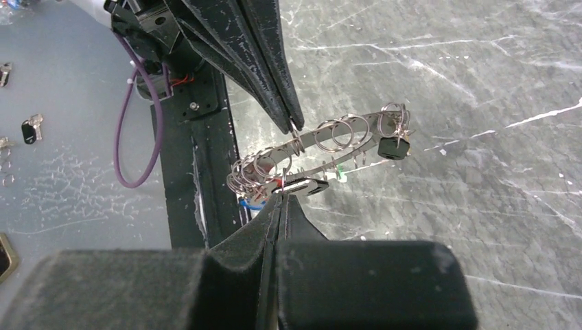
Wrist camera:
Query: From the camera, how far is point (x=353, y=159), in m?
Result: 0.38 metres
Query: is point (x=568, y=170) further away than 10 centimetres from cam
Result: yes
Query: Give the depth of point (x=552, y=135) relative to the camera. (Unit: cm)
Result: 33 centimetres
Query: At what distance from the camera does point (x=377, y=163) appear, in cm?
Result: 37 centimetres
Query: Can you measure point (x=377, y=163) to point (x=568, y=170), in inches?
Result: 8 inches
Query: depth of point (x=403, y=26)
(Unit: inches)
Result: 16 inches
